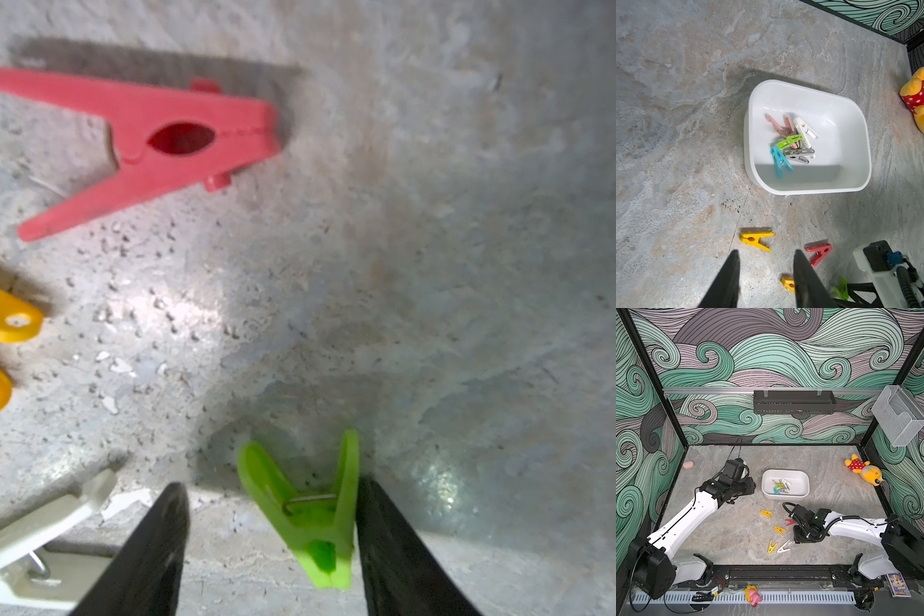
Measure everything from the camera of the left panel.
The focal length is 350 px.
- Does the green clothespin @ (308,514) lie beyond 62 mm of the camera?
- Yep.
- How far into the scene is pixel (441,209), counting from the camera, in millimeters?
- Approx. 74 mm.
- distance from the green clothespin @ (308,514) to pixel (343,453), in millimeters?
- Approx. 18 mm.
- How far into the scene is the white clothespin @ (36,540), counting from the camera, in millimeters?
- Approx. 93 mm.
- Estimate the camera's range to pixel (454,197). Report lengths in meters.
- Approx. 0.073 m.
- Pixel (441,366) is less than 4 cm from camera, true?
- Nope.
